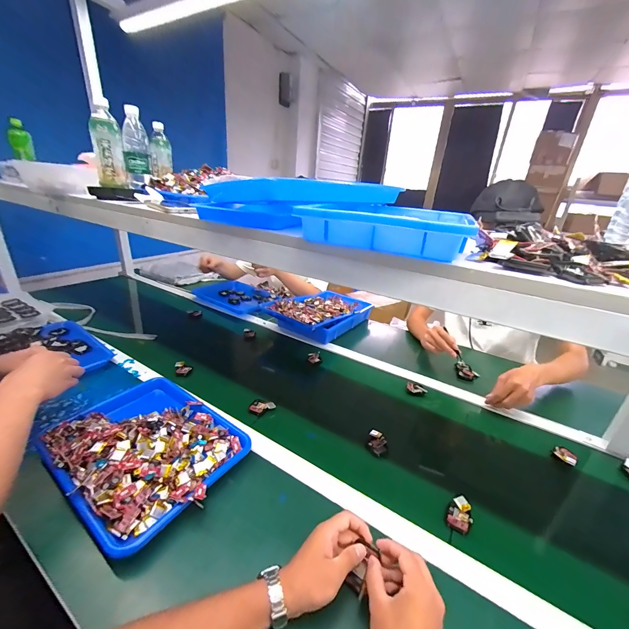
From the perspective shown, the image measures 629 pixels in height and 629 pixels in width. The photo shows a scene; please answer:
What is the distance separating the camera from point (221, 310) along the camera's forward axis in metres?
1.132

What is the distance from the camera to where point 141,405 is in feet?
2.204

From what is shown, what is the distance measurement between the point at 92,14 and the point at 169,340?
120.1cm

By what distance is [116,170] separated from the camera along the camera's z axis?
0.714 m

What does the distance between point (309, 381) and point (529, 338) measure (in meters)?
0.808

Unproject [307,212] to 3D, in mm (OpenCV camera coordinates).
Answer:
(-9, -129, 374)

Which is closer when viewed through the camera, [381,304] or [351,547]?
[351,547]

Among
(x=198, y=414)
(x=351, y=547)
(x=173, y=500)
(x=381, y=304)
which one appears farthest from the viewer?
(x=381, y=304)

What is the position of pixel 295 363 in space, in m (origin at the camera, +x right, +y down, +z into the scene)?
(-0.075, 0.196, 1.189)

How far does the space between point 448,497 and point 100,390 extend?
77.0cm

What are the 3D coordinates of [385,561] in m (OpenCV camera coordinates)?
(0.091, 0.315, 0.375)

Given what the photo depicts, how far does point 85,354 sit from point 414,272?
0.900 meters

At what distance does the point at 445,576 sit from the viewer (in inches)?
15.97

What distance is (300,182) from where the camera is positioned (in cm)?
41.1

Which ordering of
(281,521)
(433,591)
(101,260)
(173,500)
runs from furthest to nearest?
(101,260) > (281,521) > (173,500) > (433,591)

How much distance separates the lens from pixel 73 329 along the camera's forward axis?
909 mm

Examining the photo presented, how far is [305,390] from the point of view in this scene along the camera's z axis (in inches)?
48.86

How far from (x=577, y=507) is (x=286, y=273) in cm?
108.1

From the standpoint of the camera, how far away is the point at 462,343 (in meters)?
1.040

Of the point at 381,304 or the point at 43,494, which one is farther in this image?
the point at 381,304

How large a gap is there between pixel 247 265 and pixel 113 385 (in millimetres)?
810

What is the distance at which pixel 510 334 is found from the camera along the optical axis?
97.5 cm
